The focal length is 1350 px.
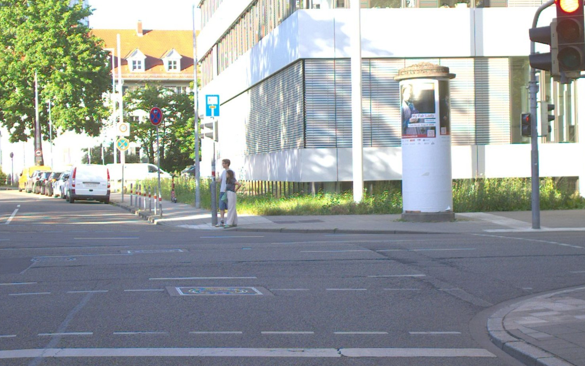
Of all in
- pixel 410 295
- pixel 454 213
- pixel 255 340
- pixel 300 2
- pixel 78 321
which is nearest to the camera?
pixel 255 340

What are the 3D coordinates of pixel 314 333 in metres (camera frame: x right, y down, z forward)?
(0.21, 1.41, 12.79)

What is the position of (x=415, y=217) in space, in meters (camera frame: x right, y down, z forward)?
(3.34, 0.93, 36.65)

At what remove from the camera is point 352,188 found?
158 feet

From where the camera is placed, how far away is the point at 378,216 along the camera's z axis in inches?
1516

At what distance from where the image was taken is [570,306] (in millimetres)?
15036

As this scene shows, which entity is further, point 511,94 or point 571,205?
point 511,94

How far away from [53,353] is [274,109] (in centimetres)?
4797

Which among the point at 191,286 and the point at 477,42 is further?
the point at 477,42

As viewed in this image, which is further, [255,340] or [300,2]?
[300,2]

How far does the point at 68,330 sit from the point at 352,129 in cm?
3466

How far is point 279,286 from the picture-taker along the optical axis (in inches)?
685

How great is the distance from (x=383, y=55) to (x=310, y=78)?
9.23 ft

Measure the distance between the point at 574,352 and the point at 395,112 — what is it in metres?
36.4

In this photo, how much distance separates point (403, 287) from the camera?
1741 centimetres

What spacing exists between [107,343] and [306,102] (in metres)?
37.6

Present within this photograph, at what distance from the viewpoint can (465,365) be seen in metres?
11.0

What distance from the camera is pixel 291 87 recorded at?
53256mm

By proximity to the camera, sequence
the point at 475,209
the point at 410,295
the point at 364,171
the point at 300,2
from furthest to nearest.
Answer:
the point at 300,2 > the point at 364,171 > the point at 475,209 > the point at 410,295

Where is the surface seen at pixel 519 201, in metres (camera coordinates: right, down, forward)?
(6.73, 0.54, 40.35)

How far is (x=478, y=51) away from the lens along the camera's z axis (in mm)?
47683

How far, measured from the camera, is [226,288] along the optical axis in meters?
17.0

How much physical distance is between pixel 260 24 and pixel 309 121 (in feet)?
54.3
